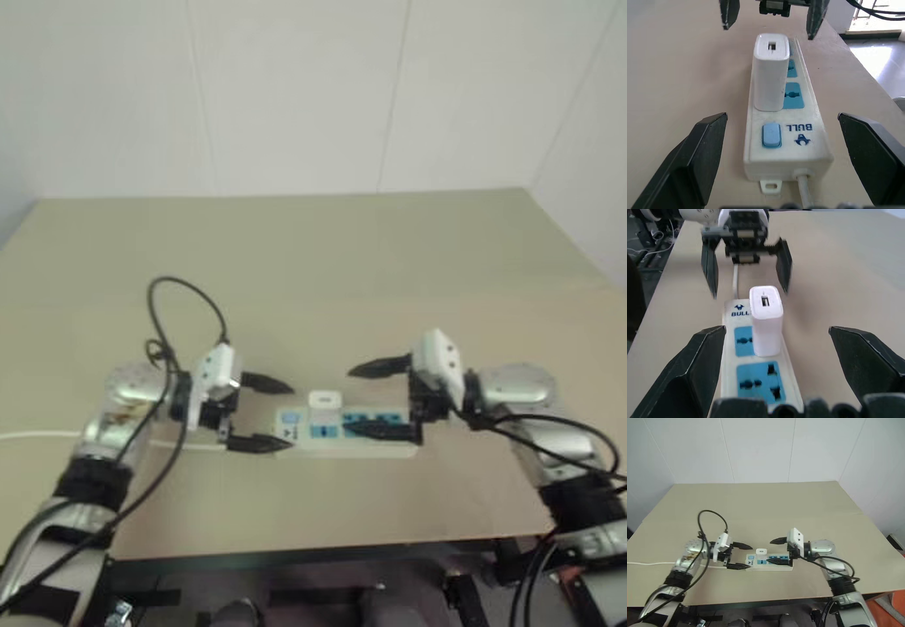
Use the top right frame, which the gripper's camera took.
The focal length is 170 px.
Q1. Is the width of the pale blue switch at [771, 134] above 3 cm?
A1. No.

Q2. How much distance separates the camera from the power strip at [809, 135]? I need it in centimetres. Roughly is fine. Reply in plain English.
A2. From the lens, the power strip at [809, 135] is about 11 cm away.

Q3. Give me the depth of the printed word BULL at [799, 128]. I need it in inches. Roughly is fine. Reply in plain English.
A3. The camera is separated from the printed word BULL at [799, 128] by 5 in.

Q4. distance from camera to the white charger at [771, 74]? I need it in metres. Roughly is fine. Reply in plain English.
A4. The white charger at [771, 74] appears at a camera distance of 0.10 m.

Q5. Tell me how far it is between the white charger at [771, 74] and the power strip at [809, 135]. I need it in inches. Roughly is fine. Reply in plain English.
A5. Going straight from the white charger at [771, 74] to the power strip at [809, 135] covers 2 in.

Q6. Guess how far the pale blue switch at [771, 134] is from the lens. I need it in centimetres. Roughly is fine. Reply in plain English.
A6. The pale blue switch at [771, 134] is at a depth of 11 cm.

